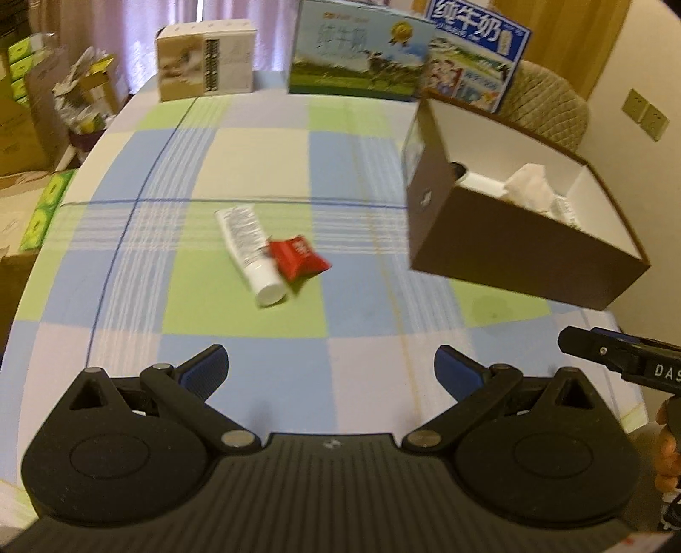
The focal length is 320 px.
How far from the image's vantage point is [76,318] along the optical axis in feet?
0.752

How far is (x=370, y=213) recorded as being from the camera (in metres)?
0.378

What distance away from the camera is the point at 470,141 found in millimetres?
438

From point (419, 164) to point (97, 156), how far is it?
463 millimetres

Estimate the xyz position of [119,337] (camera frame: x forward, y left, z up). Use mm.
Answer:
(231, 188, -59)

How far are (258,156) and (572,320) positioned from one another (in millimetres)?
483

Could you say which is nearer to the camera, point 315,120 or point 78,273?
point 78,273

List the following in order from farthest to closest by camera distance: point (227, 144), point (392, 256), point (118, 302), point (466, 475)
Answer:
1. point (227, 144)
2. point (392, 256)
3. point (118, 302)
4. point (466, 475)

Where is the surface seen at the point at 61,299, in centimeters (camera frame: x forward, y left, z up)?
(23.4, 27.4, -2.8)

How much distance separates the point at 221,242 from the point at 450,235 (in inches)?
8.94

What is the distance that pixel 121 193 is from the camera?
329 millimetres

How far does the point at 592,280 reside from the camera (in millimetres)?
304

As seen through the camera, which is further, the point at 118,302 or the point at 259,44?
the point at 259,44

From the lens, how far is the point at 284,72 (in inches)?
23.54

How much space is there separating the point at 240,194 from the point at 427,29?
19.46 inches

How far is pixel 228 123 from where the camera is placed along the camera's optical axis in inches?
17.69

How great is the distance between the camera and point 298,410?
0.753 ft

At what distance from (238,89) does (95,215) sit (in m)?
0.360

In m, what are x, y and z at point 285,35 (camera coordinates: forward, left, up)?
(1.159, 0.217, 1.087)

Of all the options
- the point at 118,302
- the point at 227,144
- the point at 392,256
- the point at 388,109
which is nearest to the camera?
the point at 118,302

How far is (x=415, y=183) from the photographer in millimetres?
365

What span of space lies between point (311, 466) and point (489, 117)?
1.646ft

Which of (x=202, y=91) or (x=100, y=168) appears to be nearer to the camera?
(x=100, y=168)
